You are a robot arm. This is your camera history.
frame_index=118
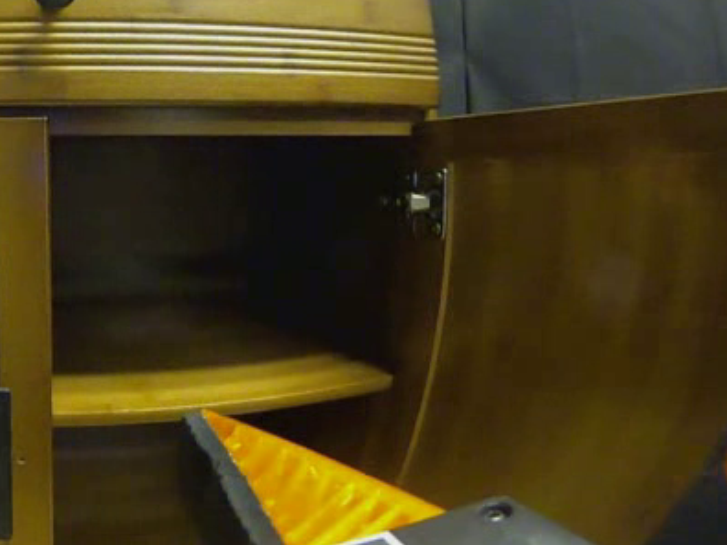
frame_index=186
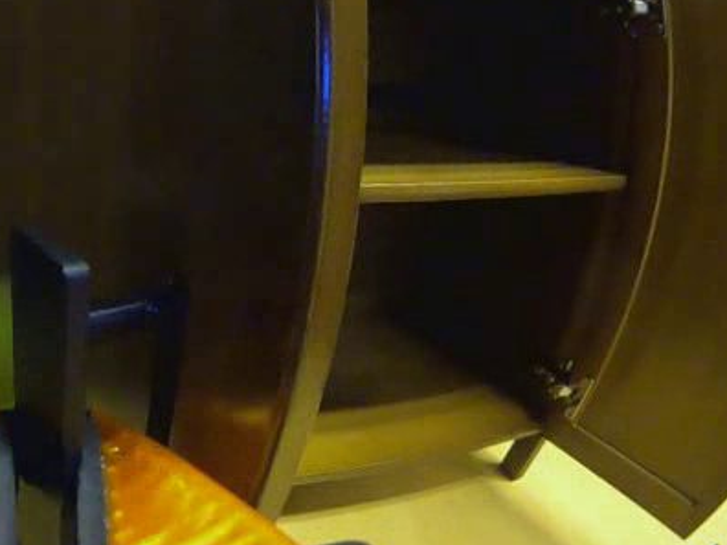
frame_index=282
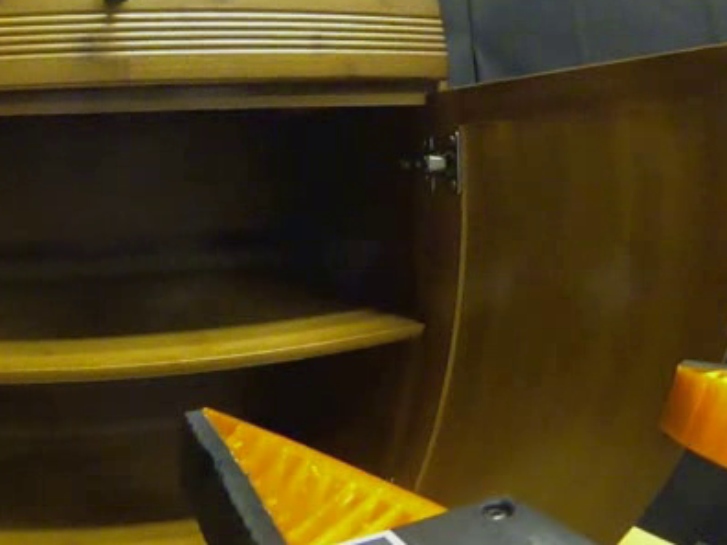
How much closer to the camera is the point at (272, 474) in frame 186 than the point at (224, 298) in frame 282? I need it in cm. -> 46.2 cm
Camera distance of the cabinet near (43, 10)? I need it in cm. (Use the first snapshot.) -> around 27.7 cm
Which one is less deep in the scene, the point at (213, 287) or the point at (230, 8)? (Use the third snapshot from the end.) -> the point at (230, 8)
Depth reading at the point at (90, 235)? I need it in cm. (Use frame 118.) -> around 63.6 cm
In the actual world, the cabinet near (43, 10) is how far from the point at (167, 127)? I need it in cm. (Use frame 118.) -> around 11.6 cm
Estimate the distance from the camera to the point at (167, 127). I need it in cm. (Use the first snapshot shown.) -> around 34.1 cm
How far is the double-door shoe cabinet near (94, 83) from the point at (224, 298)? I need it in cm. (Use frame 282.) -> around 31.7 cm
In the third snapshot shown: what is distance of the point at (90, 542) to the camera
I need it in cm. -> around 55.2 cm
